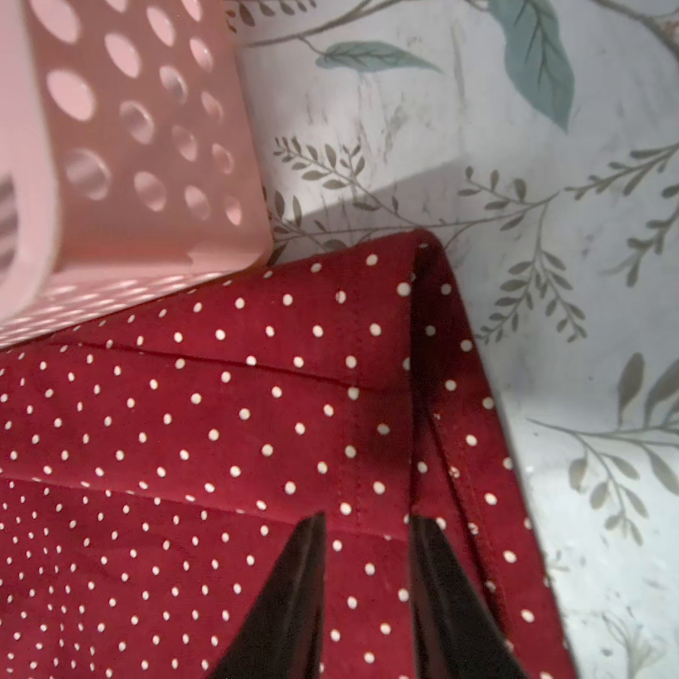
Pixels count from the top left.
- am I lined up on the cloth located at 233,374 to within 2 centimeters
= nope
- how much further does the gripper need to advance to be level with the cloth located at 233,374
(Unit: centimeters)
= 4.9
